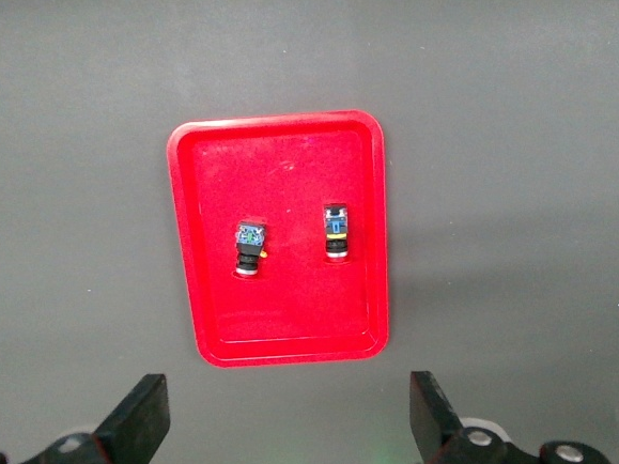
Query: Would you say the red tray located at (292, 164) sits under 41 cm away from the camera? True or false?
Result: false
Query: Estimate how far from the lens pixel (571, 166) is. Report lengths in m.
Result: about 0.537 m
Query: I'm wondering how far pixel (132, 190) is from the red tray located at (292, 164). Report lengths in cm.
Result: about 21.4 cm
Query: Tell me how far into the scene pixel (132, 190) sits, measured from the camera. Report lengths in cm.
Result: about 54.8 cm
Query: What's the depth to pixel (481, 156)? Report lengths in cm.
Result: about 53.6 cm
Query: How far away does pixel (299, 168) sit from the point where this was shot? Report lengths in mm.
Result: about 540 mm
